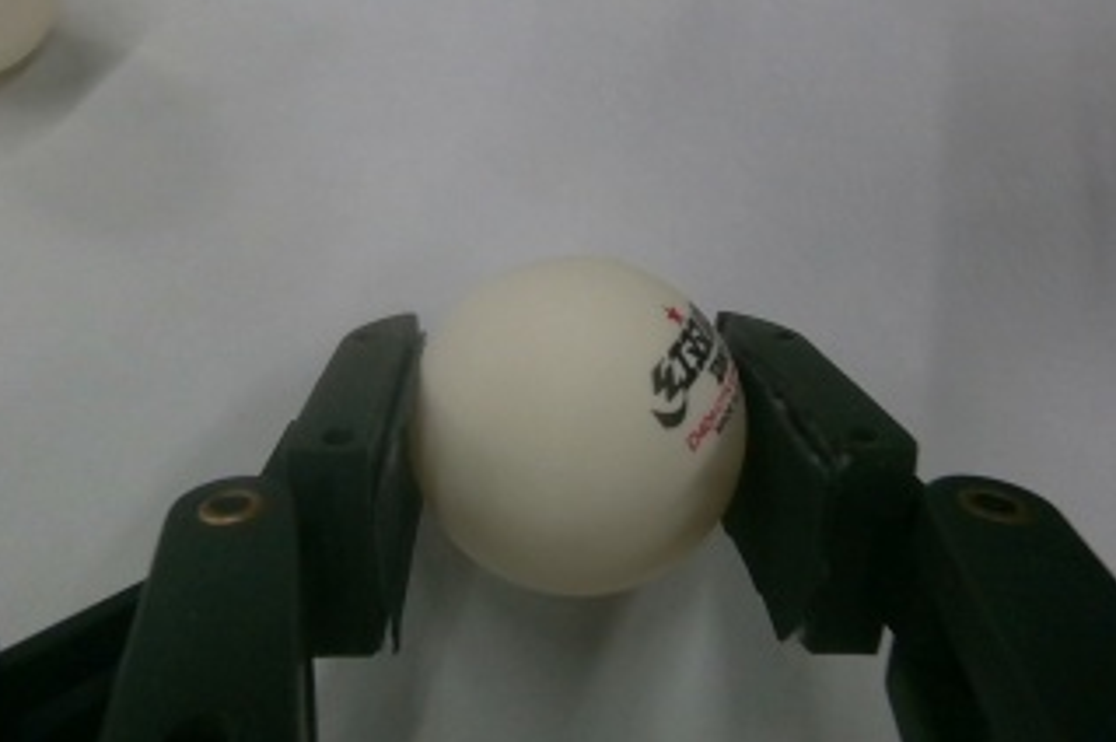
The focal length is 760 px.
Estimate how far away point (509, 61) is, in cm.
16.2
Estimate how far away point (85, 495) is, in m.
0.103
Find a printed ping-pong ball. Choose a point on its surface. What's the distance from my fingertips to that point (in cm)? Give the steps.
Where the fingertips would meet: pixel (562, 372), depth ~ 11.2 cm
Printed ping-pong ball: pixel (578, 432), depth ~ 6.3 cm
Forward = object depth - fingertip depth = 6.3 - 11.2 = -4.9 cm
Right of the fingertips ~ -0.3 cm
Down from the fingertips ~ 0.2 cm
Straight-line distance = sqrt(forward**2 + right**2 + down**2) = sqrt((-4.9)**2 + (-0.3)**2 + 0.2**2) = 4.9 cm
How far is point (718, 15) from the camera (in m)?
0.181
